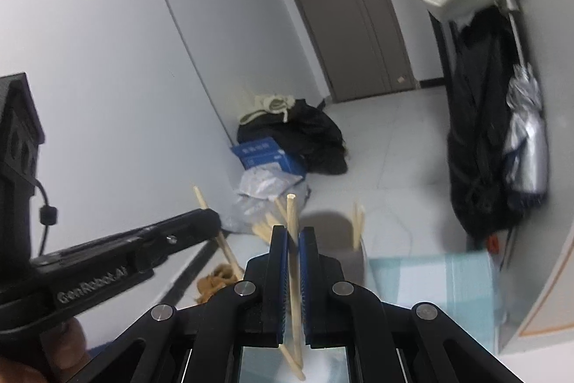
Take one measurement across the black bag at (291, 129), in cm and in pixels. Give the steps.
Actual size ≈ 51.5 cm
Opposite edges: (259, 116), (345, 151)
Apparent size = sqrt((345 - 259)^2 + (151 - 116)^2) = 93 px
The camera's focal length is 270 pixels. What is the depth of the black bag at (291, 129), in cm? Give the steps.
Distance from the camera = focal length * actual size / apparent size = 270 * 51.5 / 93 = 149.5 cm
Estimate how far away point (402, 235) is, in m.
0.960
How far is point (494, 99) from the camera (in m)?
0.333
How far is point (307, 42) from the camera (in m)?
2.399
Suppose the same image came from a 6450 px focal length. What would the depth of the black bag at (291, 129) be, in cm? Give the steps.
Distance from the camera = focal length * actual size / apparent size = 6450 * 51.5 / 93 = 3571.8 cm
